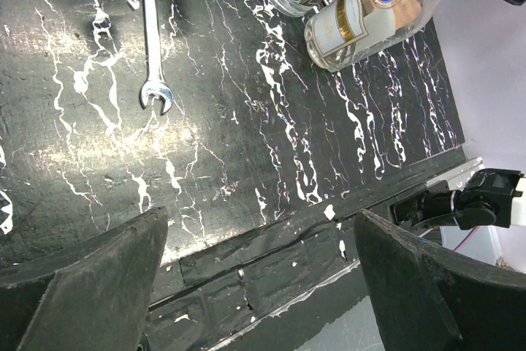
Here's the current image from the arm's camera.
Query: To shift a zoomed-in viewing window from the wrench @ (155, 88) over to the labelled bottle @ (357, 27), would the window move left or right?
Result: Right.
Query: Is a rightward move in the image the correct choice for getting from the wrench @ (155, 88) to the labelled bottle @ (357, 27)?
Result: Yes.
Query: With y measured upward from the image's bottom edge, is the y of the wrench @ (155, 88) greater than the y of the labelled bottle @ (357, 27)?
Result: No.
